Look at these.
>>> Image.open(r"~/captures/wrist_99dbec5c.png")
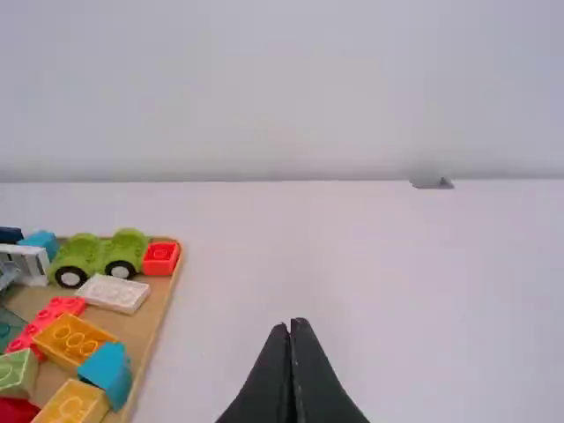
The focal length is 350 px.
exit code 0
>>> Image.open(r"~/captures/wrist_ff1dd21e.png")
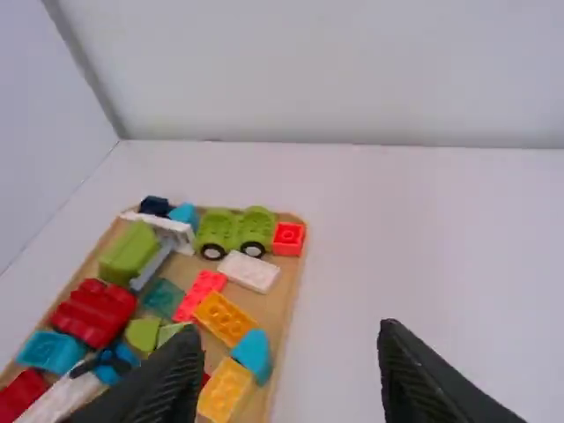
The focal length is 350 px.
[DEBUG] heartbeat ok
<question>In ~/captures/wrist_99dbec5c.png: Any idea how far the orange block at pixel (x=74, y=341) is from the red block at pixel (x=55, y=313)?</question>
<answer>5 cm</answer>
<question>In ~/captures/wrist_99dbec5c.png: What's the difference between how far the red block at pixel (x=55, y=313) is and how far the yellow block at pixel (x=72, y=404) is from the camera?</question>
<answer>8 cm</answer>
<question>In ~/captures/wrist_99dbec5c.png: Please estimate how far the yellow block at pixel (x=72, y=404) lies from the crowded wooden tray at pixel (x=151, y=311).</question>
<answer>10 cm</answer>
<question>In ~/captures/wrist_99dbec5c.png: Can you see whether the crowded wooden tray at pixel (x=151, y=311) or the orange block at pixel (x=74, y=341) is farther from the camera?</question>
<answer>the crowded wooden tray</answer>
